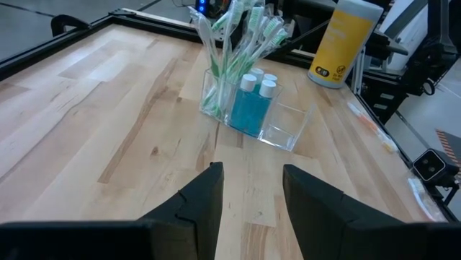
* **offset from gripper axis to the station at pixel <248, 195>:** right 0.008 m; down 0.106 m
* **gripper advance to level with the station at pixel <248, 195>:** 0.133 m
